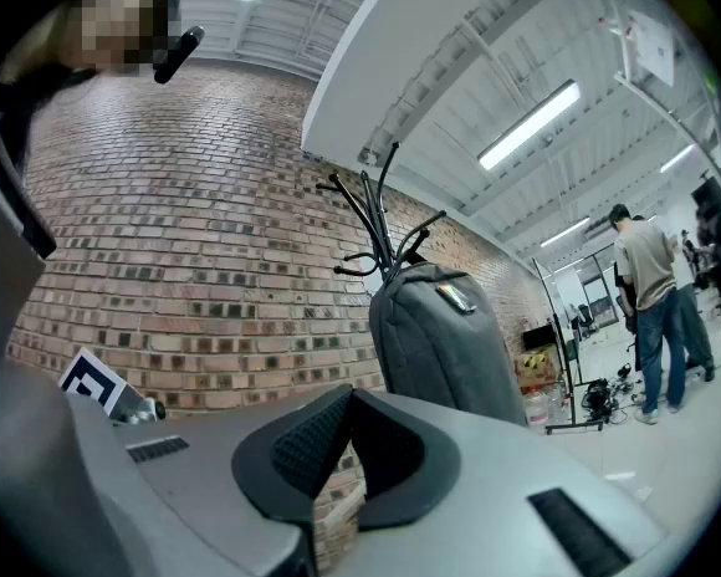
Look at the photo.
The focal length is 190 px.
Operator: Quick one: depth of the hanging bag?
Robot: 21.7 centimetres
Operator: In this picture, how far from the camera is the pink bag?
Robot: I don't see a pink bag.
